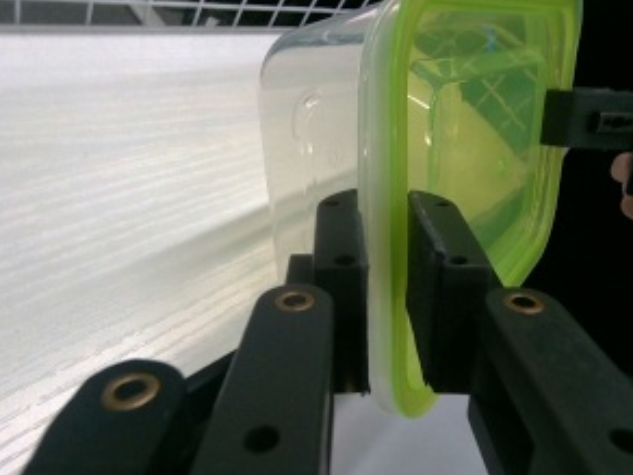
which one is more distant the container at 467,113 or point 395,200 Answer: the container at 467,113
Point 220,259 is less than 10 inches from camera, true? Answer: no
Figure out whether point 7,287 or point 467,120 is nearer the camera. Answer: point 467,120
